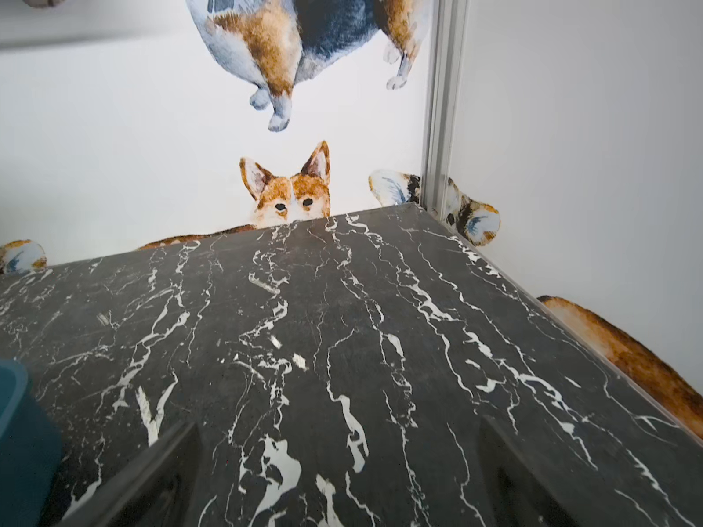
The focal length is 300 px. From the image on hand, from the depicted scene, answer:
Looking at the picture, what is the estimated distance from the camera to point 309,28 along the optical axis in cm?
41.1

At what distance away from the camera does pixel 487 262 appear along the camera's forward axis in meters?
0.367

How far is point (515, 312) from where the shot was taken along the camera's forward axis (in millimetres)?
297

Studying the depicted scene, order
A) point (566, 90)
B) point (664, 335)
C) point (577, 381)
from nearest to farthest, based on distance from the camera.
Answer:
1. point (577, 381)
2. point (664, 335)
3. point (566, 90)

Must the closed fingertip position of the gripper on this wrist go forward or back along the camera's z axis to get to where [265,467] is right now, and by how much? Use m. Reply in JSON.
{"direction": "forward", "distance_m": 0.098}

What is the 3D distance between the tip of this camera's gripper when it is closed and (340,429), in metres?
0.130

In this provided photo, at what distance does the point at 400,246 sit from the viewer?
1.344 feet

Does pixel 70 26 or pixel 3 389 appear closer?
pixel 3 389

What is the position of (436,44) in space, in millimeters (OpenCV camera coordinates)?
(127, -306, 451)

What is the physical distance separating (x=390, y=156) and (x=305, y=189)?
15.9 centimetres

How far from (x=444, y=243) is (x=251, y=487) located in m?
0.337

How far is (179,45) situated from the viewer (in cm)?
38.4

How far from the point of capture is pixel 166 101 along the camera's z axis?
0.408 metres

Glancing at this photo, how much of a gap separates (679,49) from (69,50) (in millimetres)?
615

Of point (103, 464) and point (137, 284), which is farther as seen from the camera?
point (137, 284)

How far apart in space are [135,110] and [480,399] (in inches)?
20.75

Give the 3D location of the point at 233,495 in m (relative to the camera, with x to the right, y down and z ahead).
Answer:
(-0.074, 0.135, 0.180)

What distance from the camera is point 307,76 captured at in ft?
1.428

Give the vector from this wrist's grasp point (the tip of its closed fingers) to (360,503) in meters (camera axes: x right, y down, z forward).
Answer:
(0.008, 0.082, 0.080)

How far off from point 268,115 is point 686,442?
53.0 centimetres

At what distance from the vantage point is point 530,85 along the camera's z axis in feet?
1.134

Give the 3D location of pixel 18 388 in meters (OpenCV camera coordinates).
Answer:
(-0.209, 0.073, 0.175)

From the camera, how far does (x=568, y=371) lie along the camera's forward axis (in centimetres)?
24.1

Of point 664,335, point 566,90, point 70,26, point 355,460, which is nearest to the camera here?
point 355,460

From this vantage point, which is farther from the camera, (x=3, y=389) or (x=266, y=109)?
(x=266, y=109)

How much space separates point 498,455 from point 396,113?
493mm

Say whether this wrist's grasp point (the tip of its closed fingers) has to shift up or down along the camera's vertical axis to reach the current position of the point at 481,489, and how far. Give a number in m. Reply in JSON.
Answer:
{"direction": "down", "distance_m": 0.076}
